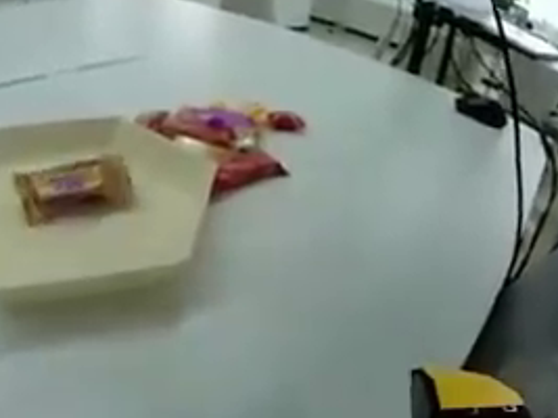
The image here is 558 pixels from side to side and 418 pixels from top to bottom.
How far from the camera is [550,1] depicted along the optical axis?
3.144 metres

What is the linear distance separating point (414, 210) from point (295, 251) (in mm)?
139

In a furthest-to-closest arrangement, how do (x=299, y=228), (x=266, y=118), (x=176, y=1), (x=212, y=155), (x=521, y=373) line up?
(x=176, y=1) → (x=266, y=118) → (x=212, y=155) → (x=299, y=228) → (x=521, y=373)

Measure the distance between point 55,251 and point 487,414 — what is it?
0.819 feet

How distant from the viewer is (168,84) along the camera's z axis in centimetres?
53.4

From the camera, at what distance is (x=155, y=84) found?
1.730 ft

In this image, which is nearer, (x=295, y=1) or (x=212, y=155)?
(x=212, y=155)

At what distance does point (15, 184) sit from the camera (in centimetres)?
26.6

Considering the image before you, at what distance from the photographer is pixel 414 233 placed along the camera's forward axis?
1.176ft

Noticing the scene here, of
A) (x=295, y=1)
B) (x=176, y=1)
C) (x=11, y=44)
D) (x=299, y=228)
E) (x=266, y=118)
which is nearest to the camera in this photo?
(x=299, y=228)

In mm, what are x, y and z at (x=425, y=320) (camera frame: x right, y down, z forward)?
(98, 73, 275)

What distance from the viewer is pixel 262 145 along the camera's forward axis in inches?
17.10

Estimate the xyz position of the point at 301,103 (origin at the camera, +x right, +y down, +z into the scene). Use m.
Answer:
(0.032, -0.134, 0.557)

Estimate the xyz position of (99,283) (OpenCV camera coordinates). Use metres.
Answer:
(-0.094, 0.041, 0.219)

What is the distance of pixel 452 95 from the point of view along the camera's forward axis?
2.460 ft

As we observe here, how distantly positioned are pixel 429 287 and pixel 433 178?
17.9cm

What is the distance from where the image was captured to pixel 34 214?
264mm

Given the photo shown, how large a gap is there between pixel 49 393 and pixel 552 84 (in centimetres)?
299.7

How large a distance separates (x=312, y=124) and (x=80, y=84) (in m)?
0.288

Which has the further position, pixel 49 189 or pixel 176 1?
pixel 176 1

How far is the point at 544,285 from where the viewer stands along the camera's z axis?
11.42 inches

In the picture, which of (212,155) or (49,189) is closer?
(49,189)

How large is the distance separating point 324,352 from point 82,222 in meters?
0.179
